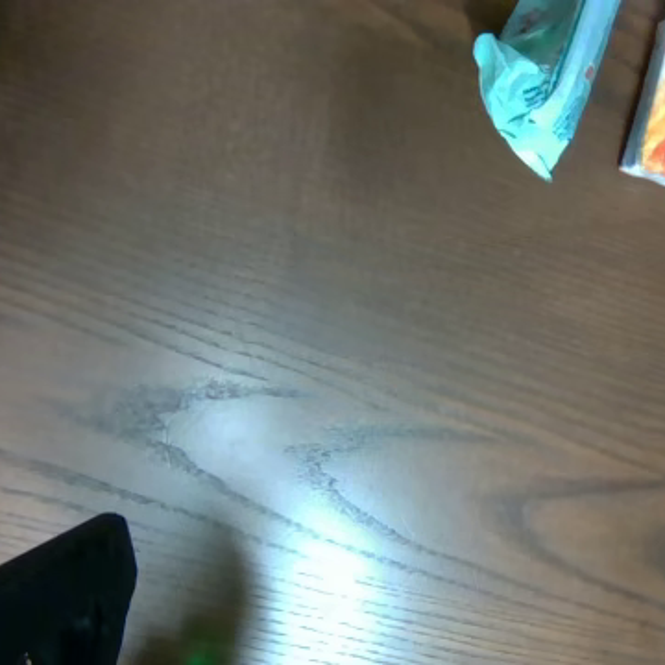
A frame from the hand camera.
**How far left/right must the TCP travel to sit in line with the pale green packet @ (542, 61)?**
Right: 0.06 m

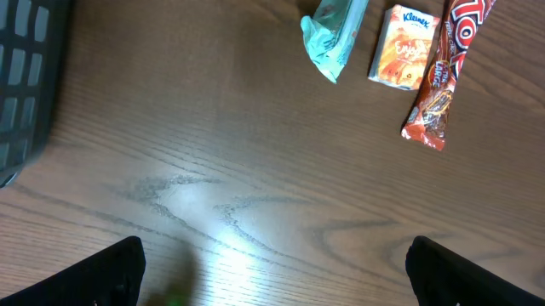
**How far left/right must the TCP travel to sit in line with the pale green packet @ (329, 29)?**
Right: 0.05 m

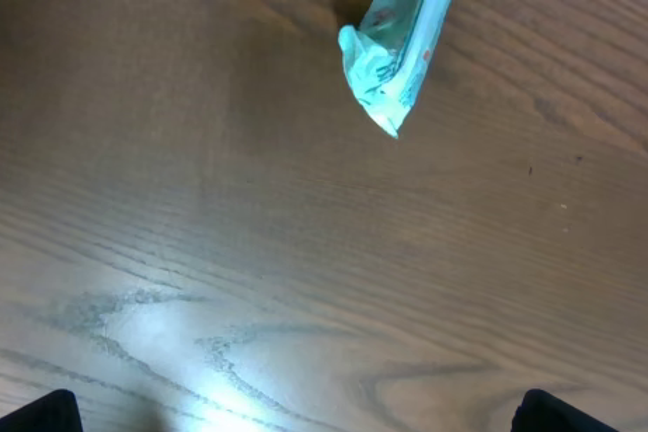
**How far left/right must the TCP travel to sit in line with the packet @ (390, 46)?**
Right: 0.06 m

